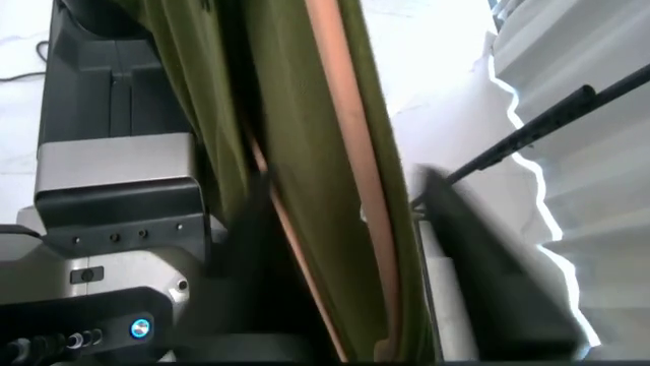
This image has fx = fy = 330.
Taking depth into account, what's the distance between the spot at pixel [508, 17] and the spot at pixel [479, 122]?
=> 2 ft
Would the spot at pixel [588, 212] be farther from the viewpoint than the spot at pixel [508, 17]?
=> No
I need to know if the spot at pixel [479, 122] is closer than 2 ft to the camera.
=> No
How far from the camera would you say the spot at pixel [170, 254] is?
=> 1 ft
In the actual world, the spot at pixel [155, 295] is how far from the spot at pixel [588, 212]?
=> 5 ft
